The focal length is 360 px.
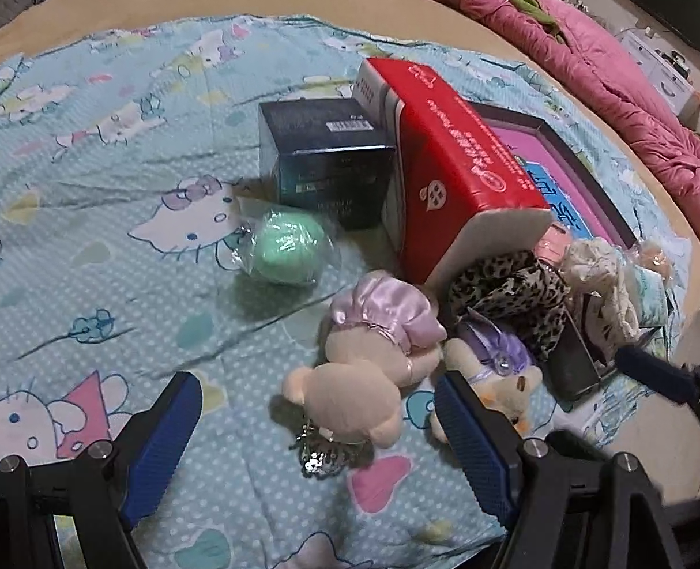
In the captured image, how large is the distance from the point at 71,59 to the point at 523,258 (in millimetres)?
576

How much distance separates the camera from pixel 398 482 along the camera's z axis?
0.164 m

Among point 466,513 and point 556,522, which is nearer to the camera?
point 556,522

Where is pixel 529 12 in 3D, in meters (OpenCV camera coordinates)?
(0.577, -0.825, 0.744)

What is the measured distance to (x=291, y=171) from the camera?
19.5cm

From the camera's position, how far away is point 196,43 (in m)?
0.340

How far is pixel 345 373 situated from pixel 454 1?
115.7cm

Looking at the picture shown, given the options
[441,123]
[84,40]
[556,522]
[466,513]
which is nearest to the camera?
[556,522]

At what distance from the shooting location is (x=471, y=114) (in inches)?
8.68

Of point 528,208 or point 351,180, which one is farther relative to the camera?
point 351,180

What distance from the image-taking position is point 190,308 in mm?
186

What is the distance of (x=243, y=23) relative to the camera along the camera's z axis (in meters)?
0.405

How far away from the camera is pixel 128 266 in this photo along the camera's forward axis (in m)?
0.188

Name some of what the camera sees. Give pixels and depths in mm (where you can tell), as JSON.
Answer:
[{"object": "purple dress", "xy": [491, 369], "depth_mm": 191}, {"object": "dark box", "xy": [331, 159], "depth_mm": 199}, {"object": "pink dress", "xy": [390, 310], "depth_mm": 182}, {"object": "Hello Kitty sheet", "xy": [36, 222], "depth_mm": 180}, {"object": "pink quilt", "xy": [599, 67]}, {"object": "leopard scrunchie", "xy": [508, 293], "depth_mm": 190}]

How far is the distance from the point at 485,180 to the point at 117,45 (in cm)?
49.6

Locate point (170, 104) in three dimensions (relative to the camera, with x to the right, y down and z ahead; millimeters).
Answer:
(-173, -178, 282)

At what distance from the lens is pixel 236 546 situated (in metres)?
0.126

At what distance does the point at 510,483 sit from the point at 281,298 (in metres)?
0.165
